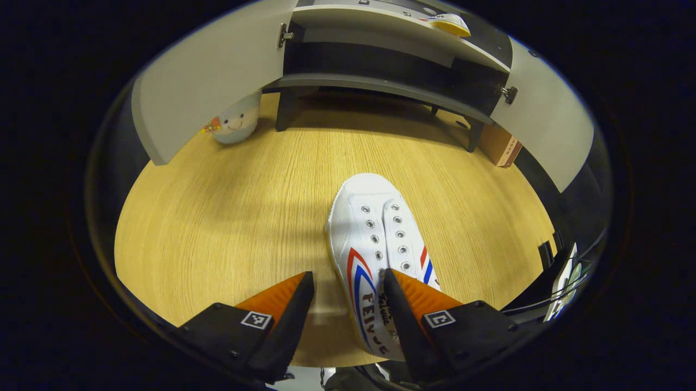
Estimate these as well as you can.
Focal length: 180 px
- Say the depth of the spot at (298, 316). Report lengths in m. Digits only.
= 0.088
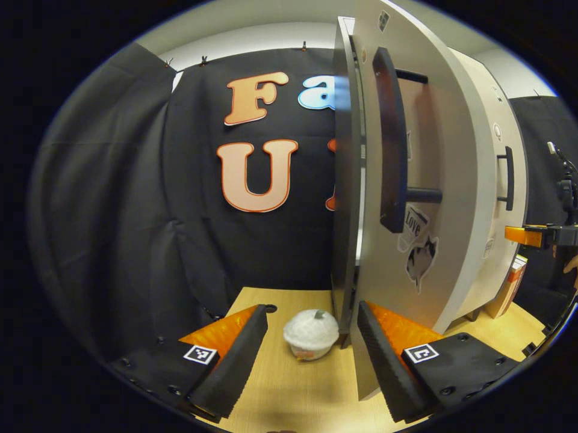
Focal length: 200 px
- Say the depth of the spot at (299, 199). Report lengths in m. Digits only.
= 0.696
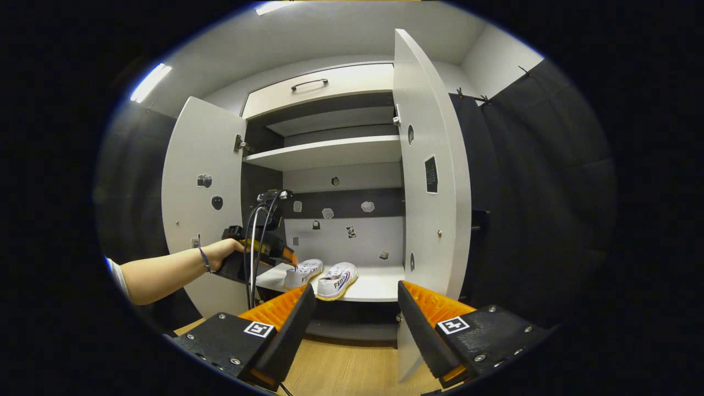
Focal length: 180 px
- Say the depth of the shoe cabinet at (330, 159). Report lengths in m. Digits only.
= 0.570
